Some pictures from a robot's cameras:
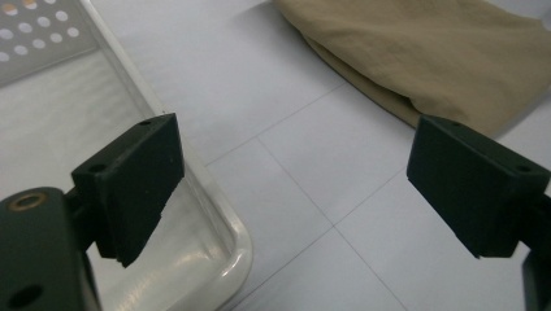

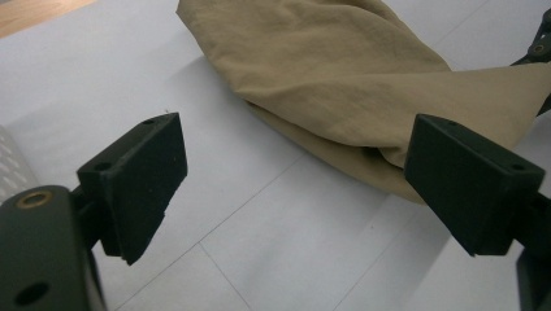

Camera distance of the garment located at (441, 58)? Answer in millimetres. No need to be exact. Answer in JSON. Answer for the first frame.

{"value_mm": 234}

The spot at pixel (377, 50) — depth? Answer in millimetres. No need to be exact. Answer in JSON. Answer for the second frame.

{"value_mm": 212}

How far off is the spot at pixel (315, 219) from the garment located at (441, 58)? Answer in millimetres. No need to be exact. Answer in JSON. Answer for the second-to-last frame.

{"value_mm": 173}

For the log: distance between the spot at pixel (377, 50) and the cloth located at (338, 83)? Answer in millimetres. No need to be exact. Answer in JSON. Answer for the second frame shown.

{"value_mm": 67}

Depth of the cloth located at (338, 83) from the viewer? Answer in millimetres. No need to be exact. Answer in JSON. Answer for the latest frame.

{"value_mm": 172}

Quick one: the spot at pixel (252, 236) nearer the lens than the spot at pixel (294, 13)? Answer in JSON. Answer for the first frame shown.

{"value": true}

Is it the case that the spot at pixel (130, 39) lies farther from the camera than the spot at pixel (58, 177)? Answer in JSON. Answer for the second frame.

{"value": true}

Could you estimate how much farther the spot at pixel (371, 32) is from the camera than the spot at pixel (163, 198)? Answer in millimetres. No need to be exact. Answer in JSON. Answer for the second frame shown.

{"value_mm": 125}

